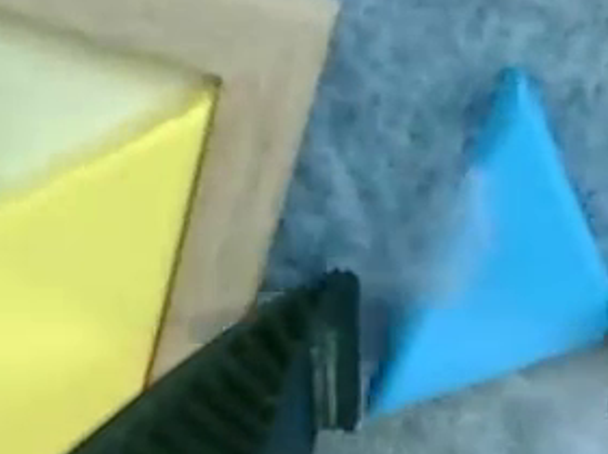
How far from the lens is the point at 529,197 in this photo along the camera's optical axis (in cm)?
11.1

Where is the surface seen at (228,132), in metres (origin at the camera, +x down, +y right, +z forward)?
(-0.010, -0.008, 0.107)

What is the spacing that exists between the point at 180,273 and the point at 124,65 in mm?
25

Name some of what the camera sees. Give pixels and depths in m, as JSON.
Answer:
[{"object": "light blue triangle", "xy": [503, 260], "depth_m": 0.116}]

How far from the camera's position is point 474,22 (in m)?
0.106

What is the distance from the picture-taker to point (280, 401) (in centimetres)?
10.3

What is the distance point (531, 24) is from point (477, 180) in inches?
0.76

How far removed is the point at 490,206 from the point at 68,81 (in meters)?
0.050

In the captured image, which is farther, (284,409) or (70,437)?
(70,437)

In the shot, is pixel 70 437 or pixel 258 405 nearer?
pixel 258 405

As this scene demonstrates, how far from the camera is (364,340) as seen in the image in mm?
129

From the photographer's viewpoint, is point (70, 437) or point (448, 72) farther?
point (70, 437)

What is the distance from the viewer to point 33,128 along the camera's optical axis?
0.384ft

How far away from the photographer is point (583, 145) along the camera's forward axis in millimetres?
111

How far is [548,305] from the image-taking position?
0.118m

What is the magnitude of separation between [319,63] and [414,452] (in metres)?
0.061

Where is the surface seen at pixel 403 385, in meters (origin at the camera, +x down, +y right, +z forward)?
(0.020, 0.013, 0.126)

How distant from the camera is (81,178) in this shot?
0.365 ft
